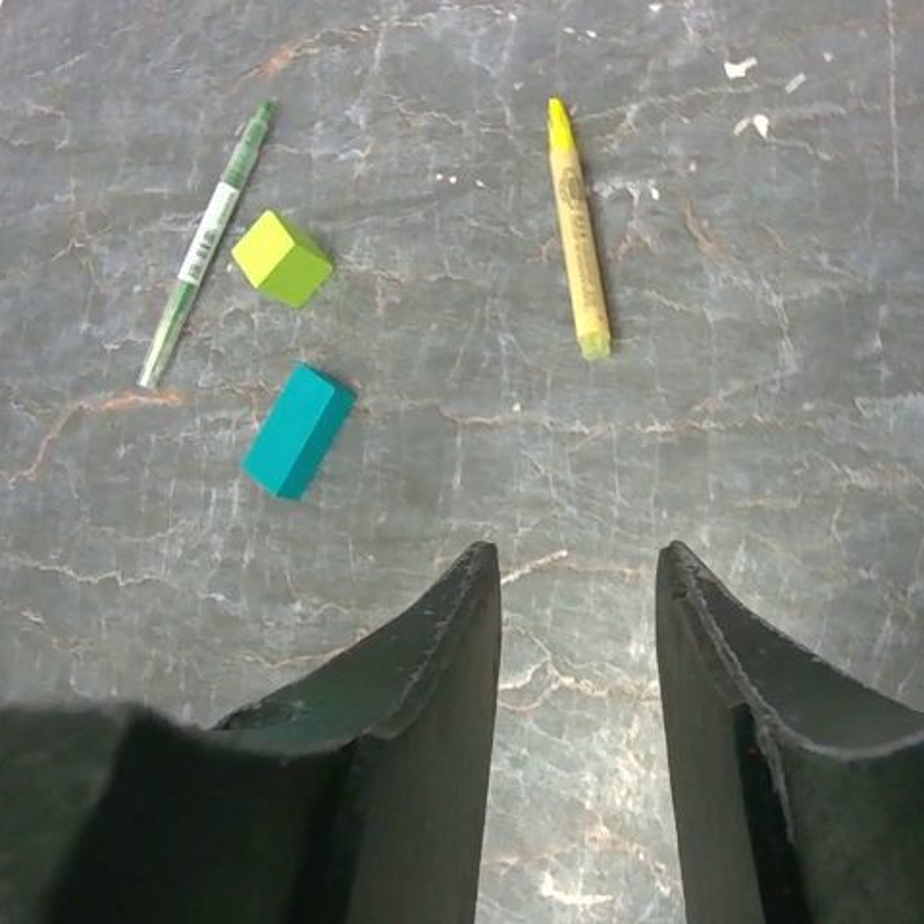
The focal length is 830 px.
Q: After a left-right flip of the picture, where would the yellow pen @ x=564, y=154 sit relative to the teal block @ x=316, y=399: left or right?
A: left
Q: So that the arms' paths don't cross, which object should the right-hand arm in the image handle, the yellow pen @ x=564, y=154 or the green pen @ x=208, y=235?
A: the yellow pen
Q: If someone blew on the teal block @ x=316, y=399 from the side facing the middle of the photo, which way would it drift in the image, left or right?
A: left
